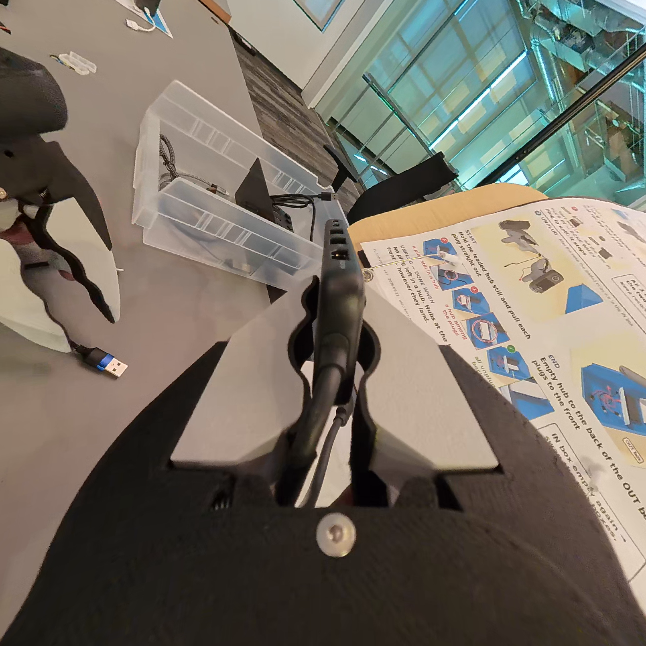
At what distance from the camera does the wooden board located at (462, 203) appear? Answer: 32.0 cm
Who is nearer to the camera, the spot at pixel (165, 292) or the black USB hub located at (336, 252)? Answer: the black USB hub located at (336, 252)
Give me the range from the camera to the spot at pixel (615, 486). Answer: 20.3 cm
Could you tell me how far apart the wooden board located at (462, 203) and the black USB hub located at (336, 252) really are? Answer: 27.7 cm
Give me the difference in range between the spot at pixel (384, 119) and the spot at pixel (630, 129), the first being farther. Answer: 124.1 cm
The spot at pixel (83, 347) farther than the spot at pixel (464, 368) by? Answer: 17.3 cm
Guess how far the spot at pixel (553, 397) is from the lens. Answer: 22.9 cm
How far off is the spot at pixel (630, 129) from the spot at pixel (615, 486)? Answer: 535.1 cm
